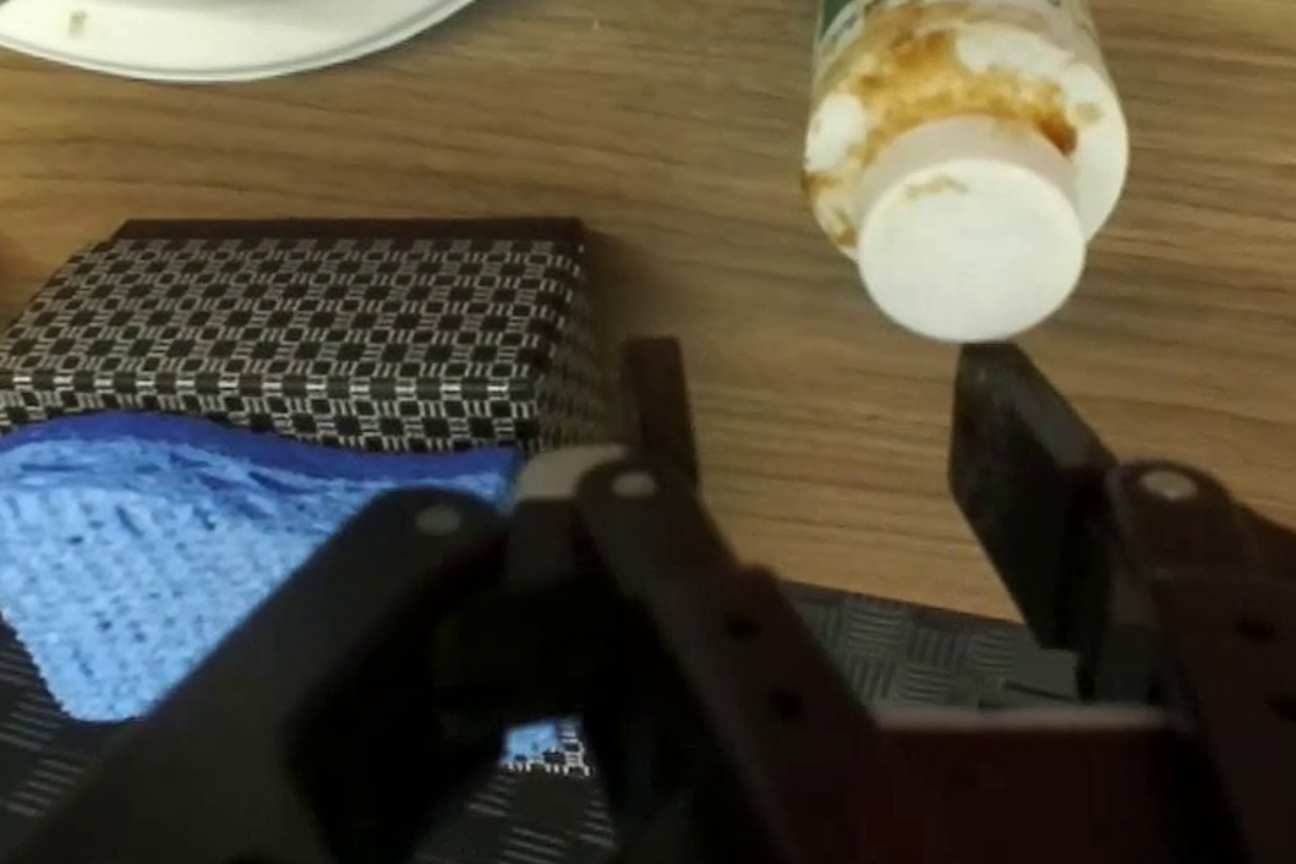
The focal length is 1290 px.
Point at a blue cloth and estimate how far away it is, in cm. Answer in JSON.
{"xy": [133, 519], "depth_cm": 23.2}
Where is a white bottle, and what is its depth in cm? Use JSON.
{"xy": [963, 148], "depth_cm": 15.3}
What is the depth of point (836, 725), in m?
0.086
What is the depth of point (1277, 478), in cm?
28.2
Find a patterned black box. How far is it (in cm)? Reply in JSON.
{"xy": [351, 334], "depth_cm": 24.5}
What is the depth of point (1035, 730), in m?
0.095
